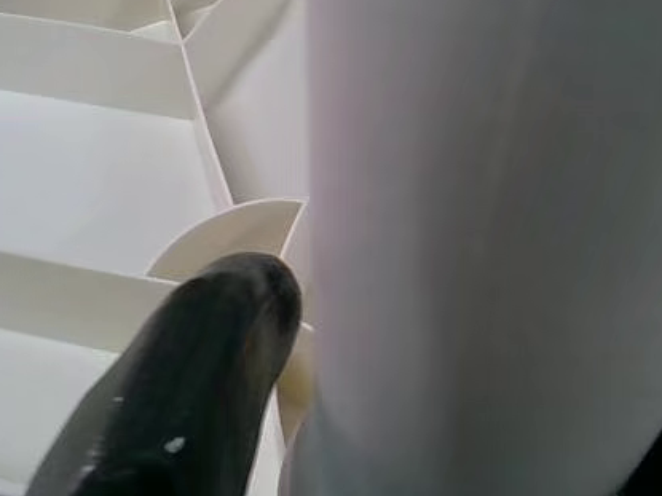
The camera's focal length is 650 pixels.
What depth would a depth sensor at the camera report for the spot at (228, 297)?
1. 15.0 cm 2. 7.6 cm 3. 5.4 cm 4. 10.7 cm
2
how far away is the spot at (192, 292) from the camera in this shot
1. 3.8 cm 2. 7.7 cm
2
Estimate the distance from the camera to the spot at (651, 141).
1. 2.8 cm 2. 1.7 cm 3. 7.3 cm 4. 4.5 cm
4
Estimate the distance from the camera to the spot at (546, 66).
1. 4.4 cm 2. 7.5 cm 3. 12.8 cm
1
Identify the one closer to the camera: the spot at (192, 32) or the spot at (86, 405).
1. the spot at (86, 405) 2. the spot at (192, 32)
1
